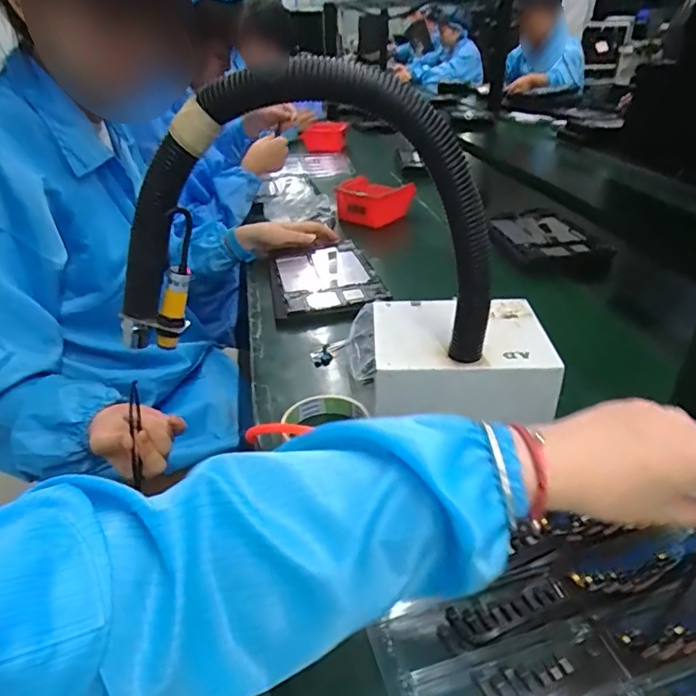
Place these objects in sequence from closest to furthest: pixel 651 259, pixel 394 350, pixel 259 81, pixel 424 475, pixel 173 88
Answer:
pixel 424 475
pixel 259 81
pixel 394 350
pixel 173 88
pixel 651 259

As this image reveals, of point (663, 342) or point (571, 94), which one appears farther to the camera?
point (571, 94)

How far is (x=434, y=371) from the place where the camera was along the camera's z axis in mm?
432

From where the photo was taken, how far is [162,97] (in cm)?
79.1

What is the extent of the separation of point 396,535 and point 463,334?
197 mm

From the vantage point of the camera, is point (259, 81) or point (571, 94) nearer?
point (259, 81)

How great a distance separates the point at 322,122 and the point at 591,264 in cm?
101.5

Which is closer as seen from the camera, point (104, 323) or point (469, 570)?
point (469, 570)

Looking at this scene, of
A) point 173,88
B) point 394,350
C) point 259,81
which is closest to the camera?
point 259,81

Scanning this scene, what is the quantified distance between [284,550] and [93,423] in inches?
13.42

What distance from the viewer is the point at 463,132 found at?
1799 mm

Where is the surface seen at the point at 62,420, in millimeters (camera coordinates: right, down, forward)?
(-289, 74, 533)

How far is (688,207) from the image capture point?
1.34 meters

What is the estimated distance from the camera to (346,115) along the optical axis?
166.2 centimetres

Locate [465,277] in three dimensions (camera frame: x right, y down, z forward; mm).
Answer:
(88, -53, 396)

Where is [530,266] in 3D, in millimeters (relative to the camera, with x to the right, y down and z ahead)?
(292, -130, 844)

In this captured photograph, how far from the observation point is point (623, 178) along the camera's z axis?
4.529 feet

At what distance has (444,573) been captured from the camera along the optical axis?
0.28 m

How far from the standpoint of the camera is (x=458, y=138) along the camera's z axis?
182.7cm

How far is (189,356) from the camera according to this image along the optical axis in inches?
32.32

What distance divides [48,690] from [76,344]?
0.58m

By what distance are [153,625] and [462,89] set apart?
7.191 ft

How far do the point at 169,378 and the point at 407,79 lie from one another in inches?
80.23
